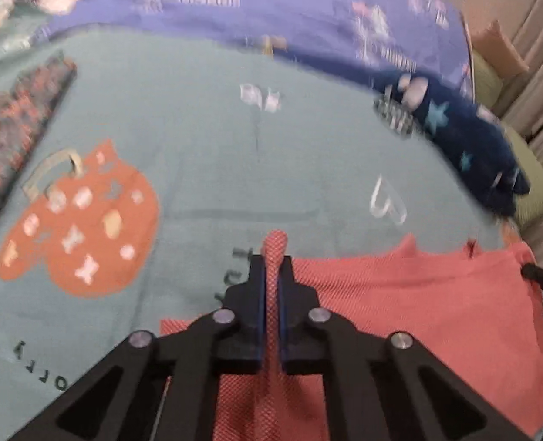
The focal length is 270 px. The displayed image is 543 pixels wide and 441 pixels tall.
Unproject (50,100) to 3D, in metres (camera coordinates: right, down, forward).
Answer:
(-0.264, -0.135, 0.213)

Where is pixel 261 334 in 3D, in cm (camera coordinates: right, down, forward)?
(-0.3, 3.5, 7.7)

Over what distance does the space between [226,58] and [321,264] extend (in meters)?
0.28

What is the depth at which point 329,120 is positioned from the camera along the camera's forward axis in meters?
0.27

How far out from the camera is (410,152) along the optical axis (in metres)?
0.30

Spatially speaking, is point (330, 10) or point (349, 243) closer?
point (349, 243)

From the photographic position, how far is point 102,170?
17.3 cm

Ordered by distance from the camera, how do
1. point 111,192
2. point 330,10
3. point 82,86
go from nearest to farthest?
point 111,192, point 82,86, point 330,10

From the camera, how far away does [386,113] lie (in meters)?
0.35

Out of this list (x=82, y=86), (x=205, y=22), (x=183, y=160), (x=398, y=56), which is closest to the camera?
(x=183, y=160)

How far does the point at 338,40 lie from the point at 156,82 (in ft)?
1.81

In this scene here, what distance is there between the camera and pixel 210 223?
0.16m

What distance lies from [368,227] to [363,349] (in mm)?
139

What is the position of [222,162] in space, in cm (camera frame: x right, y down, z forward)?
(-3.5, -4.2, 18.8)

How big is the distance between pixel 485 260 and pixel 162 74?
40.0 cm

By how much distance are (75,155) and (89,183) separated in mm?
51

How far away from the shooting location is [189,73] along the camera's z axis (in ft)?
0.85

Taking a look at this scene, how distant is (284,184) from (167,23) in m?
0.51

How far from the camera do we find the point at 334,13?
1.933ft

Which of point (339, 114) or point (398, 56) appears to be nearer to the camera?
point (339, 114)

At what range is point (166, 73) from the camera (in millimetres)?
255

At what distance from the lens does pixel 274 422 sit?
0.277 feet
